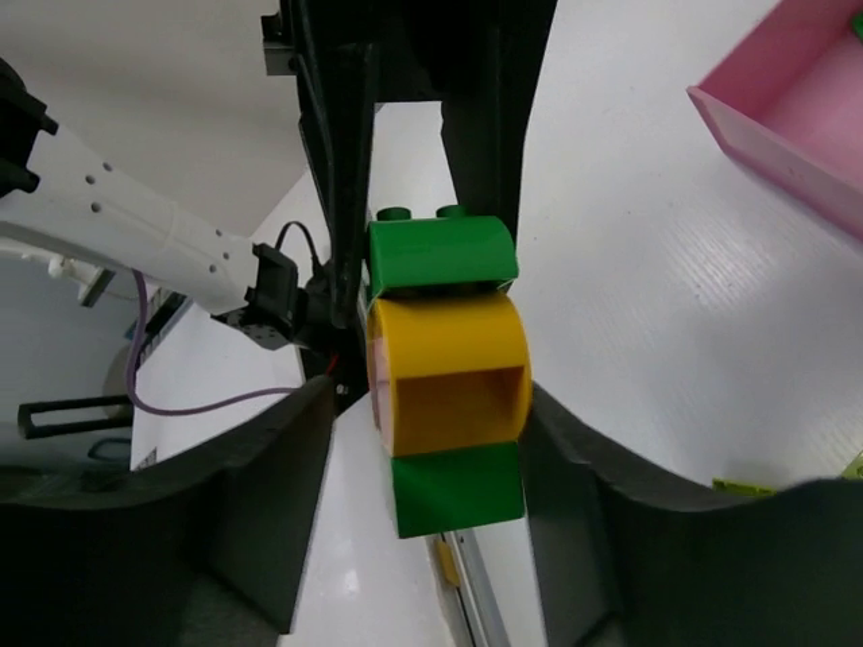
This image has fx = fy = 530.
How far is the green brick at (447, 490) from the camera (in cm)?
12.9
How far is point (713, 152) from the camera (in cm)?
38.2
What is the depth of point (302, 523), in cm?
11.9
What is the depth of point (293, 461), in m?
0.110
